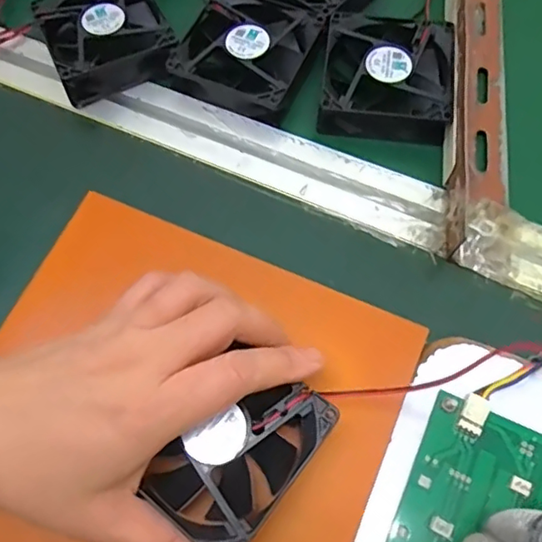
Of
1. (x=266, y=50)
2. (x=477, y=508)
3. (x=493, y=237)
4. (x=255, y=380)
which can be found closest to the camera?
(x=255, y=380)

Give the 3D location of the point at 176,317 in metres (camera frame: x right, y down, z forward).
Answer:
(-0.041, 0.020, 0.238)

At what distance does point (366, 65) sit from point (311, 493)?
0.825 ft

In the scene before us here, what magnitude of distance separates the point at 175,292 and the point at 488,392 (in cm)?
15.8

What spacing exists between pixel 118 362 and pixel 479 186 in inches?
9.44

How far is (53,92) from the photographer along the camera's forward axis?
1.253ft

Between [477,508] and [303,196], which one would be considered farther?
[303,196]

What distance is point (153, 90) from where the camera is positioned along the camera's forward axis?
37.4cm

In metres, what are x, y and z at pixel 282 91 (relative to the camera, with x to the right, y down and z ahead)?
(0.007, -0.110, 0.345)

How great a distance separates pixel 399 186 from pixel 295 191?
0.063m

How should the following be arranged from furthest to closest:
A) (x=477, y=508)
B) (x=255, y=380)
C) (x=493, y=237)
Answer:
1. (x=493, y=237)
2. (x=477, y=508)
3. (x=255, y=380)

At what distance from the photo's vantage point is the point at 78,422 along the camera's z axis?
21.2 centimetres

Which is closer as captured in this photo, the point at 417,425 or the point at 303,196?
the point at 417,425

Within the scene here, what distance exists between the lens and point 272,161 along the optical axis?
0.354 m

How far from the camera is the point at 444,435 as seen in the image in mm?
270

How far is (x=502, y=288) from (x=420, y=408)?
0.090 meters

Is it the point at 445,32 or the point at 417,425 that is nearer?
the point at 417,425

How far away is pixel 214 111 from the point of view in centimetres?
36.7

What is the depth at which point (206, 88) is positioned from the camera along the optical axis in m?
0.354

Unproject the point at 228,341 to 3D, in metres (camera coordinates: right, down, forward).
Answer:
(-0.018, 0.030, 0.239)

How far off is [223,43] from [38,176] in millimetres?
276

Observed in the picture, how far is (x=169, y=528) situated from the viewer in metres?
0.229

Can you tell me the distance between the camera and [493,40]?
389mm
